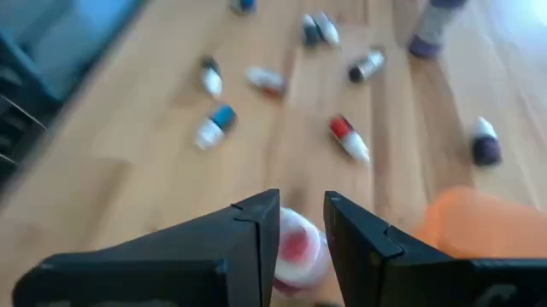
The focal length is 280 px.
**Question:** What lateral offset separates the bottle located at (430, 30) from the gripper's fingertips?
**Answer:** Looks like 15.4cm to the right.

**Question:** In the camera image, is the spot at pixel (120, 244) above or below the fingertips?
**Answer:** The spot at pixel (120, 244) appears below the fingertips in the camera image.

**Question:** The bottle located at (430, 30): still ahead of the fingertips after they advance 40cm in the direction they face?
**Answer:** Nope

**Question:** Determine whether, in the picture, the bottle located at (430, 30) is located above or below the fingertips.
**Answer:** In the picture, the bottle located at (430, 30) is above the fingertips.

